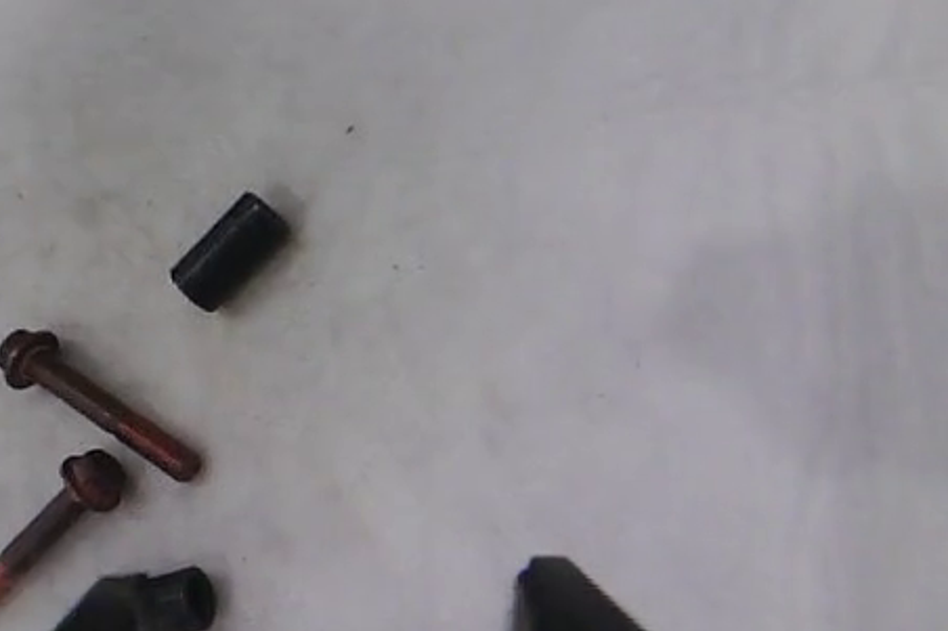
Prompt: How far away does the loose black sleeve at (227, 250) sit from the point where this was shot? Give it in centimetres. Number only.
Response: 28.6

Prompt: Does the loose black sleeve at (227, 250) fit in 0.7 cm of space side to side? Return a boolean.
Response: false

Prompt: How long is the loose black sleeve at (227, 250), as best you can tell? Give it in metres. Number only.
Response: 0.035

